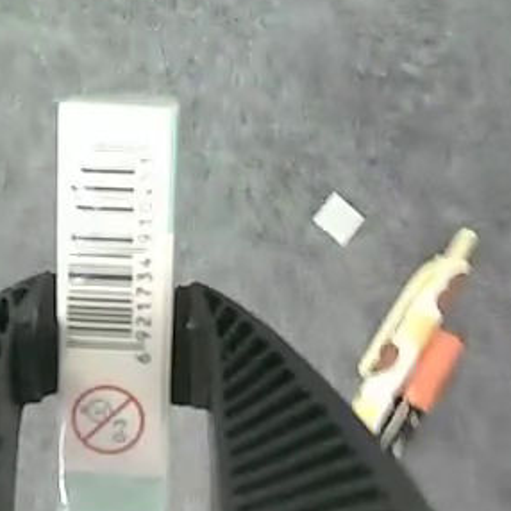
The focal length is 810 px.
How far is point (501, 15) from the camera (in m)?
0.271
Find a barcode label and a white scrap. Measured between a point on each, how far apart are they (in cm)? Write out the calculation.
Barcode label: at (118, 263), depth ≈ 12.2 cm
White scrap: at (340, 217), depth ≈ 26.5 cm
Difference in the image plane ≈ 6.8 cm
Depth difference = 26.5 − 12.2 = 14.3 cm
Distance = √(difference in the image plane² + depth difference²) = √(6.8² + 14.3²) = 15.8 cm
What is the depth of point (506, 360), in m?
0.262
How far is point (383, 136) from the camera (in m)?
0.270
